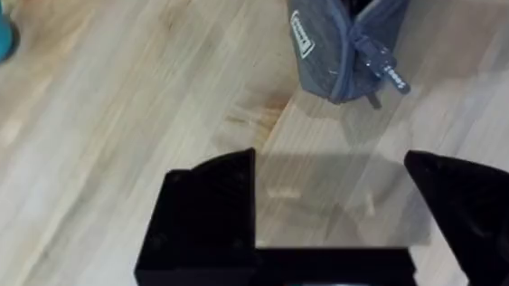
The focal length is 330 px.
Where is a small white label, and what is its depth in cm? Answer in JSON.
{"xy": [306, 45], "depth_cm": 28.0}
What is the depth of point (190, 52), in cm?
33.4
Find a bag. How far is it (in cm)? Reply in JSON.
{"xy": [344, 45], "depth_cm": 24.2}
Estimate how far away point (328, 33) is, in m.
0.248
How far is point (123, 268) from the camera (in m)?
0.309
